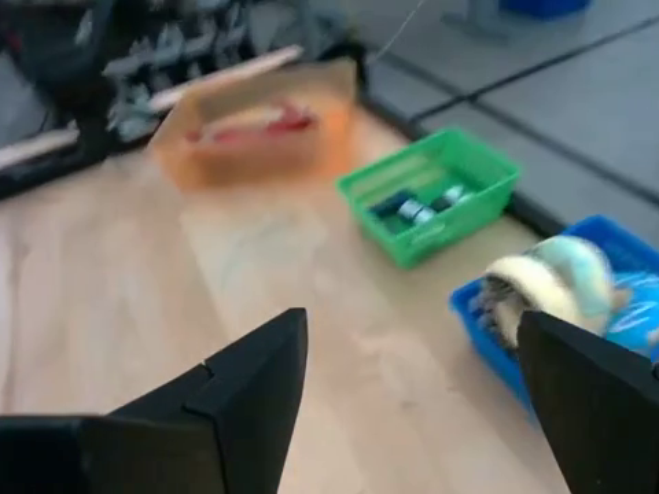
<question>Which has the larger distance to the camera, the orange bin at <242, 157> or the point at <637, 100>?</question>
<answer>The more distant is the point at <637, 100>.</answer>
<question>Which has the larger distance to the camera, the point at <278, 133> or the point at <411, 80>?</question>
<answer>The more distant is the point at <411, 80>.</answer>
<question>Which has the larger distance to the camera, the point at <489, 257> or the point at <100, 309>?</question>
<answer>The more distant is the point at <100, 309>.</answer>
<question>Which has the larger distance to the camera, the point at <562, 51> or the point at <405, 183>?</question>
<answer>The more distant is the point at <562, 51>.</answer>
